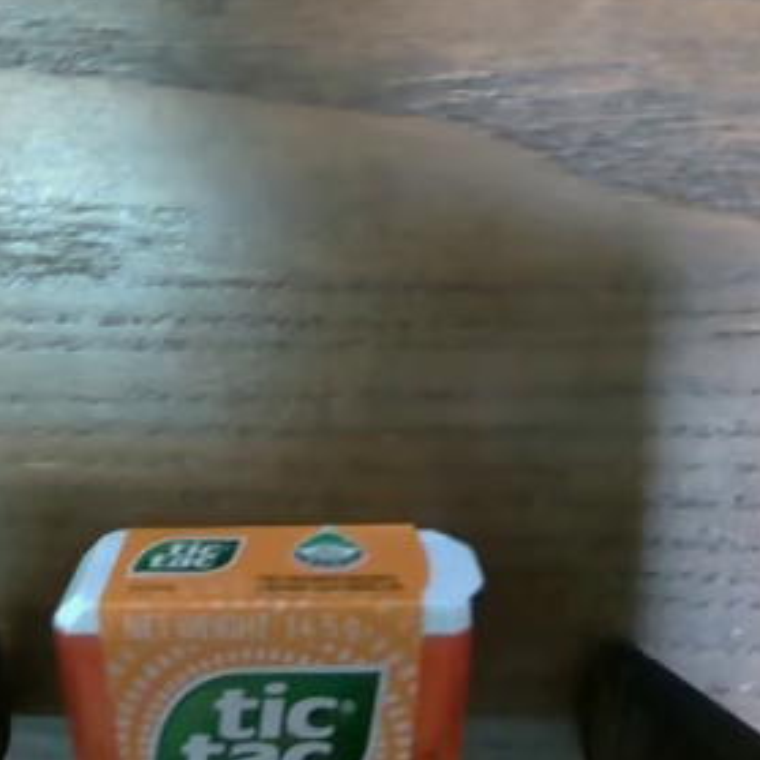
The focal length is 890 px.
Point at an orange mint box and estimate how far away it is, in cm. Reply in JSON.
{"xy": [260, 638], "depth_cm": 7.8}
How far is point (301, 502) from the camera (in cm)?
9.0
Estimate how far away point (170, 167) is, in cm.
8.0
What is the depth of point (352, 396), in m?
0.086
